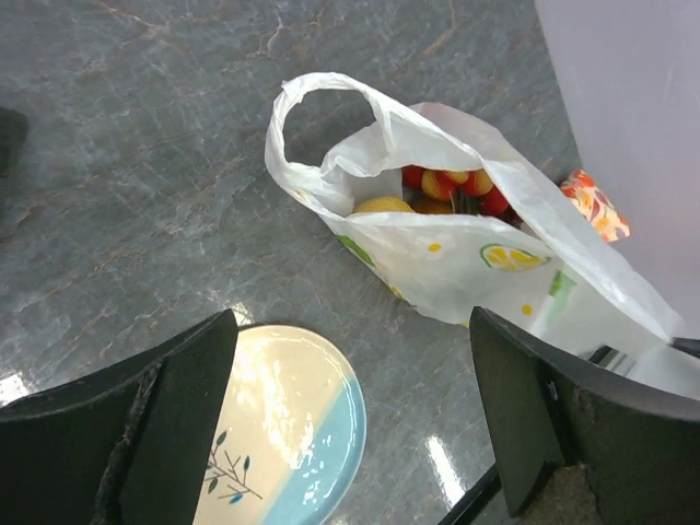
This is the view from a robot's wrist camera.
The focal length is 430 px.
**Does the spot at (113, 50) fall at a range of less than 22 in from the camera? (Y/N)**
Y

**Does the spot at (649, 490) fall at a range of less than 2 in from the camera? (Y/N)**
N

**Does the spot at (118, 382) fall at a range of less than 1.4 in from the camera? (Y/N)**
N

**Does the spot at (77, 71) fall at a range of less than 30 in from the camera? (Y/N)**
Y

